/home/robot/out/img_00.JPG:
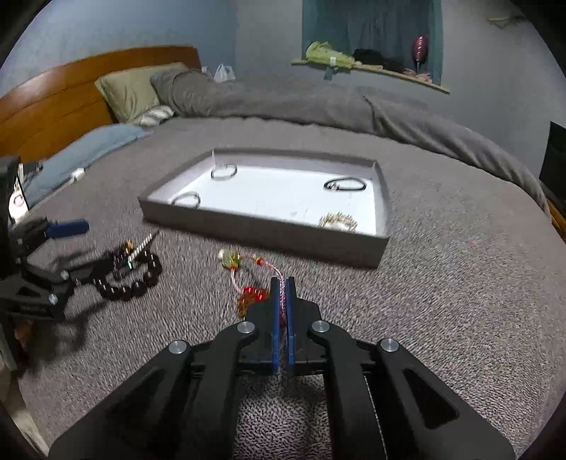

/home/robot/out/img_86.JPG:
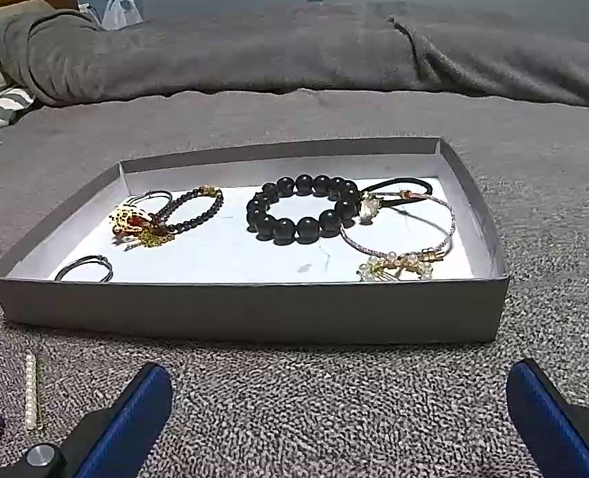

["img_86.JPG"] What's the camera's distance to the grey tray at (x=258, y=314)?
About 17.9 centimeters from the camera.
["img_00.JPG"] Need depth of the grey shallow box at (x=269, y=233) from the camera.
Looks like 19.4 centimeters.
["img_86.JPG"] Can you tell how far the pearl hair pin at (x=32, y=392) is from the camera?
Maybe 17.0 centimeters.
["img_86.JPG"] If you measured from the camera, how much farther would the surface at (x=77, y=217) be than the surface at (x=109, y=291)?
Roughly 12.2 centimeters farther from the camera.
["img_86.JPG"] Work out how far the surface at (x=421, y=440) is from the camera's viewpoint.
It's about 13.2 centimeters away.
